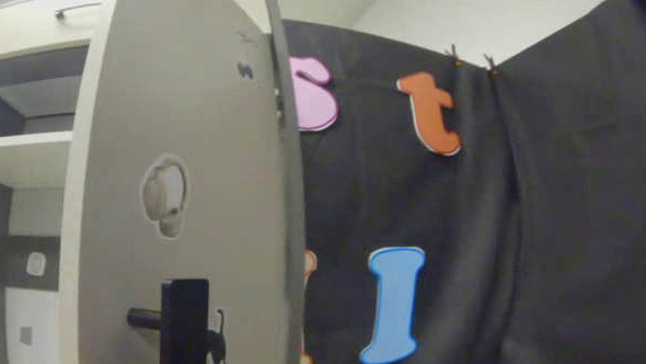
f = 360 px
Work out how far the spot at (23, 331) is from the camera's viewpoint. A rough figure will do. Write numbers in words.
four hundred twenty-nine millimetres
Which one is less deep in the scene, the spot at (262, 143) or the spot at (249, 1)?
the spot at (262, 143)
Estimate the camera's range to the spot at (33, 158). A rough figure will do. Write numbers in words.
three hundred seventy-five millimetres
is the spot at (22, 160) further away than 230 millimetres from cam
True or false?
true
